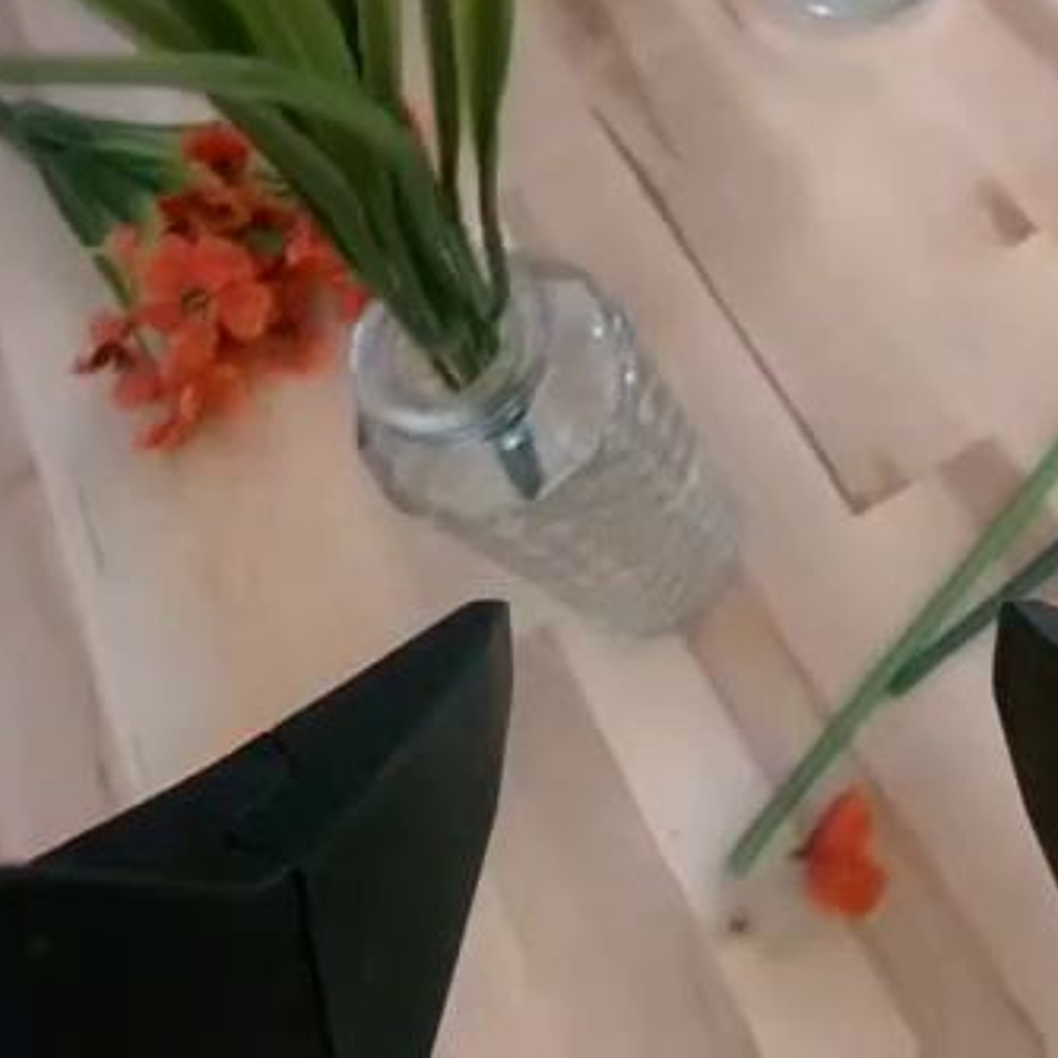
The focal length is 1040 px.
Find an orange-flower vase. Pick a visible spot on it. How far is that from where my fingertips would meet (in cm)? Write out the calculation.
Where the fingertips would meet: pixel (784, 659), depth ≈ 10.9 cm
Orange-flower vase: pixel (543, 460), depth ≈ 17.1 cm
Ahead = object depth − fingertip depth = 17.1 − 10.9 = 6.2 cm
Right of the fingertips ≈ -3.4 cm
Down from the fingertips ≈ -2.2 cm
Total distance = √(ahead² + right² + down²) = √(6.2² + (-3.4)² + (-2.2)²) = 7.4 cm
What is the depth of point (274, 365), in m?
0.33
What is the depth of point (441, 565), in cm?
29.9
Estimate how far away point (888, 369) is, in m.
0.29
